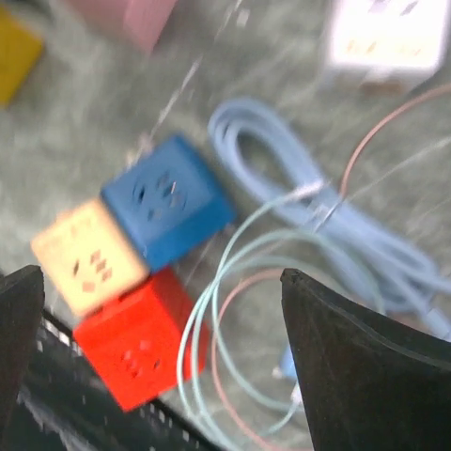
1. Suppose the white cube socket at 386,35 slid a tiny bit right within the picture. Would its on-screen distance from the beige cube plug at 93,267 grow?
yes
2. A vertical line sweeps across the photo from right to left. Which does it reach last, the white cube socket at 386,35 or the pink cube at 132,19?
the pink cube
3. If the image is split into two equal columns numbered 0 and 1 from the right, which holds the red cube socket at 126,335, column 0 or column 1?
column 1
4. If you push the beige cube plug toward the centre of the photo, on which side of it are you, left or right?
left
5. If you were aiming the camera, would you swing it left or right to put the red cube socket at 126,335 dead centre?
left
